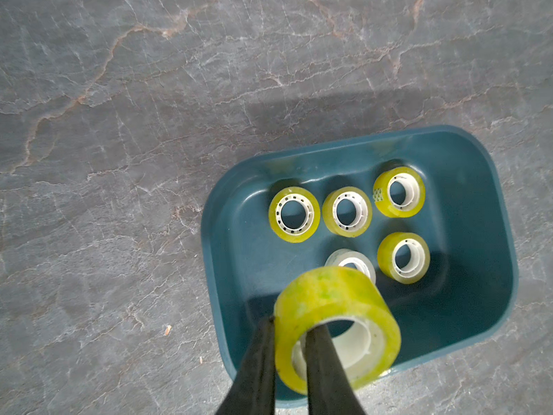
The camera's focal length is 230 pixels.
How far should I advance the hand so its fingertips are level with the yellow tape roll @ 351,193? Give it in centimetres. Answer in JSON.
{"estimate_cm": 14.6}
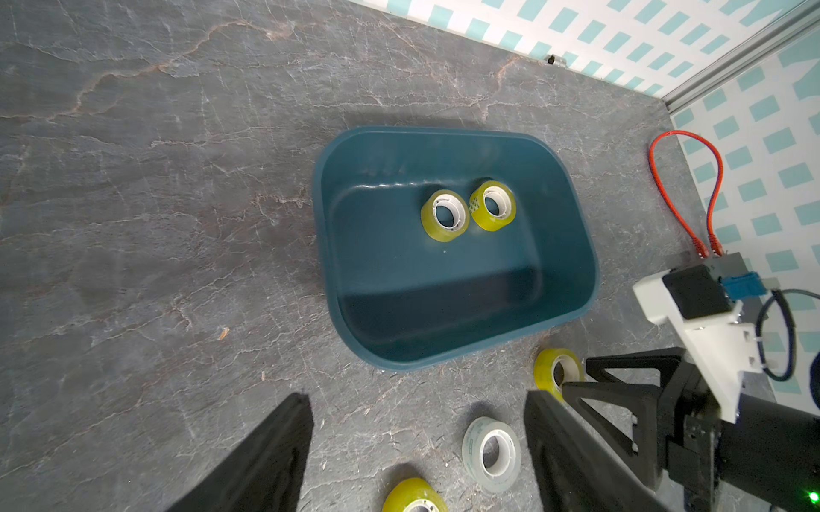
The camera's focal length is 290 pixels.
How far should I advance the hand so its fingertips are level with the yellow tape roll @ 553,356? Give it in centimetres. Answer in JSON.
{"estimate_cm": 14.8}
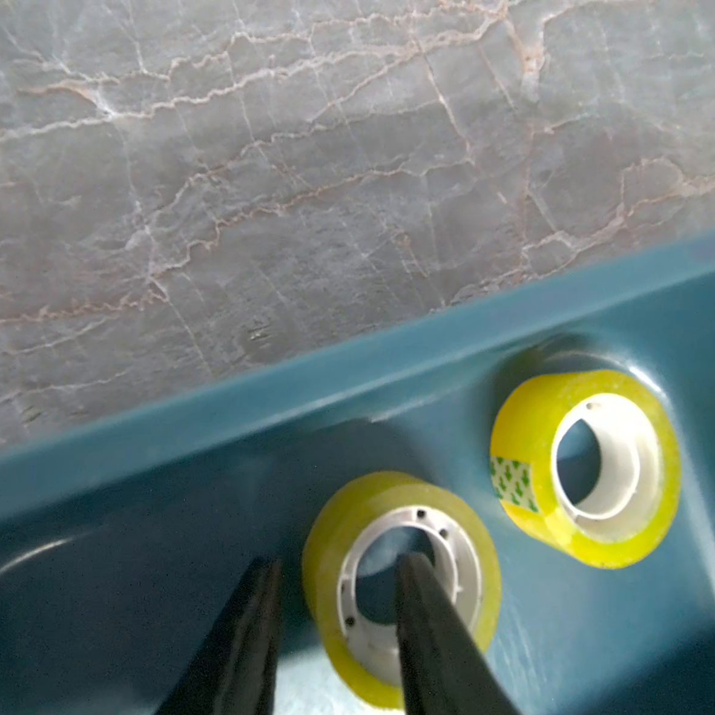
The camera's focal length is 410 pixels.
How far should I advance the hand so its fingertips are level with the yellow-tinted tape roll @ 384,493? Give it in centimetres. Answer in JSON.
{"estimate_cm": 0.9}
